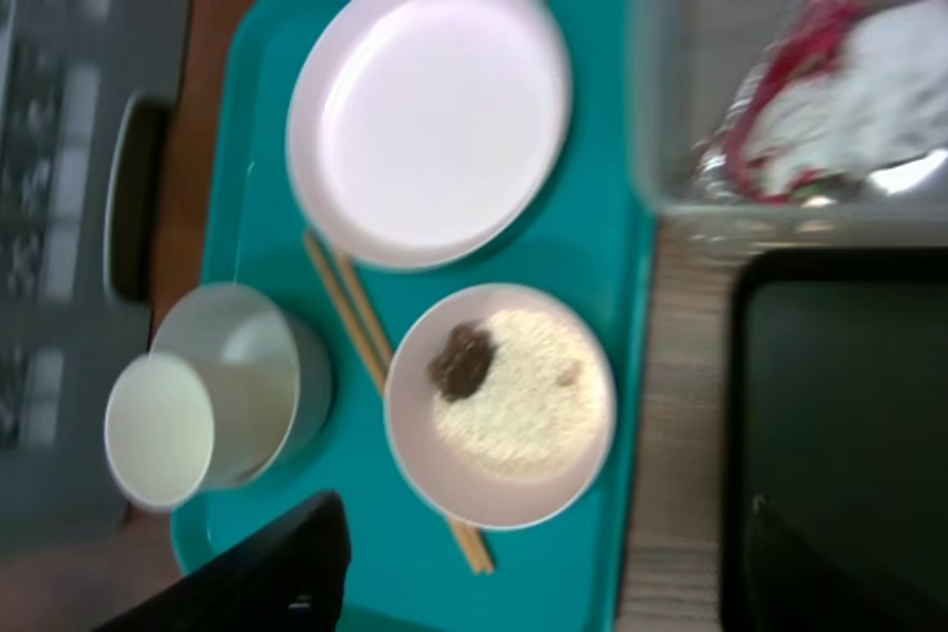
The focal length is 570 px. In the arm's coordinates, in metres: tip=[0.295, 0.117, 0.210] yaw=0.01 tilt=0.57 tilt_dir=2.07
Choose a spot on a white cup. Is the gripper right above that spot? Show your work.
White cup: at (201, 413)
Spot straight below the gripper: (662, 406)
Error right in the image ≈ -0.221 m
Error up in the image ≈ -0.005 m
Image right, in the arm's axes = (cos(yaw), sin(yaw)) = (cos(0.01), sin(0.01)) = (1.000, 0.010)
Image up, in the arm's axes = (-sin(yaw), cos(yaw)) = (-0.010, 1.000)
Move = error right × image right + error up × image up = -0.221 × (1.000, 0.010) + (-0.005) × (-0.010, 1.000) = (-0.221, -0.007) m
Target = tip + move = (0.295, 0.117) + (-0.221, -0.007) = (0.074, 0.110) m
Length of the move = √((-0.221)² + (-0.007)²) = 0.221 m
Lined up (within 0.02 m)? 0.221 ≥ 0.02, so no
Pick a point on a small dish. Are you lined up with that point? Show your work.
Small dish: at (492, 502)
Spot straight below the gripper: (662, 406)
Error right in the image ≈ -0.085 m
Error up in the image ≈ -0.050 m
Image right, in the arm's axes = (cos(yaw), sin(yaw)) = (cos(0.01), sin(0.01)) = (1.000, 0.010)
Image up, in the arm's axes = (-sin(yaw), cos(yaw)) = (-0.010, 1.000)
Move = error right × image right + error up × image up = -0.085 × (1.000, 0.010) + (-0.050) × (-0.010, 1.000) = (-0.085, -0.051) m
Target = tip + move = (0.295, 0.117) + (-0.085, -0.051) = (0.210, 0.066) m
Length of the move = √((-0.085)² + (-0.051)²) = 0.099 m
Lined up (within 0.02 m)? 0.099 ≥ 0.02, so no
